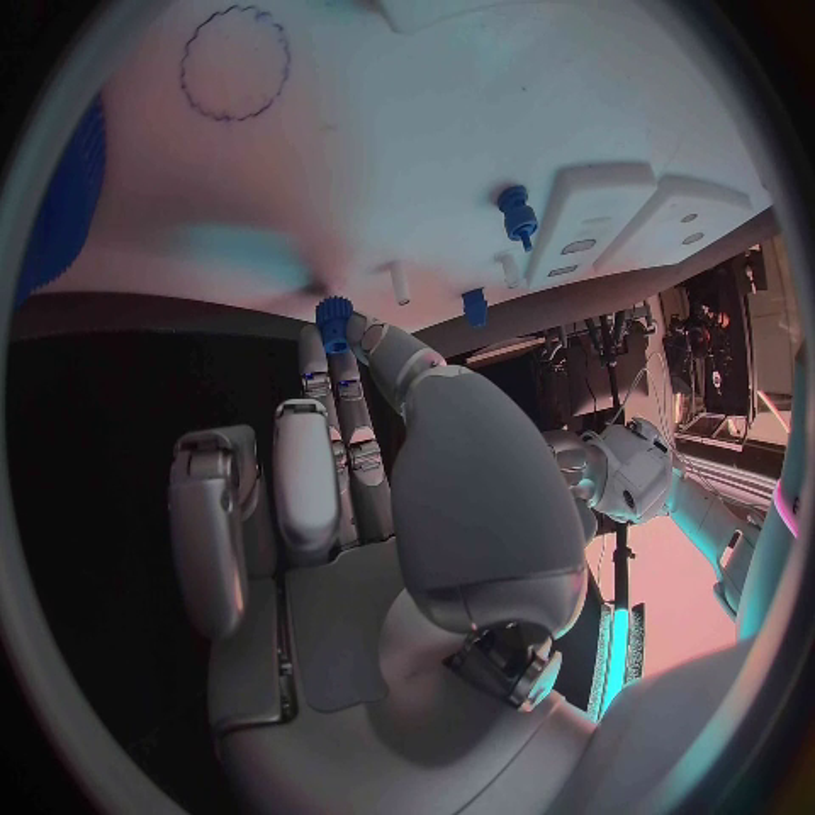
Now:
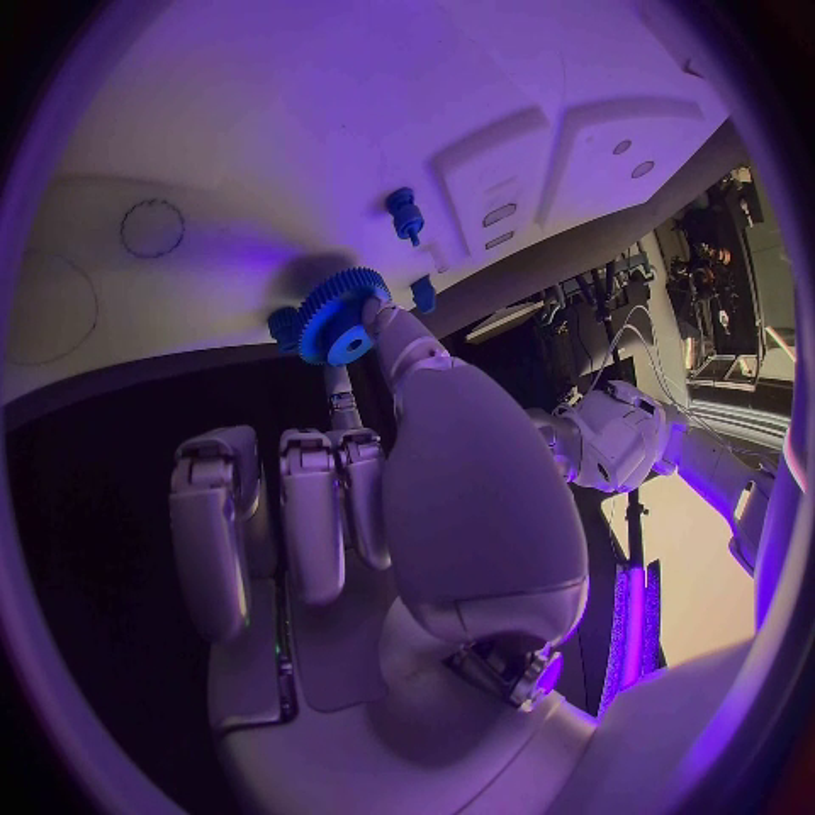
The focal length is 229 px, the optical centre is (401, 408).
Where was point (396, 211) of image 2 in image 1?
[511, 208]
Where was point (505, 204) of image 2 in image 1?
[588, 238]
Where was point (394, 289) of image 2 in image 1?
[446, 295]
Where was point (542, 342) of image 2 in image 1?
[537, 377]
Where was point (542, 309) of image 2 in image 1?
[542, 346]
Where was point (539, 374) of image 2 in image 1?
[531, 408]
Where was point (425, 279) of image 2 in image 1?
[478, 291]
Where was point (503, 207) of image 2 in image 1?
[585, 241]
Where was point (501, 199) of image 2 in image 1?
[589, 233]
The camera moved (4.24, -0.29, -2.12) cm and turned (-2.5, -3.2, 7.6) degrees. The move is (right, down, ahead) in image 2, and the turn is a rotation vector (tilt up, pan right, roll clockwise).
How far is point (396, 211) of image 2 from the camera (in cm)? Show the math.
In image 1: (511, 208)
Lens distortion: too large to triangulate
Depth by eye: about 8.9 cm
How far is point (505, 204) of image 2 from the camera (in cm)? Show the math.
In image 1: (588, 238)
Lens distortion: too large to triangulate
Depth by eye: about 10.5 cm
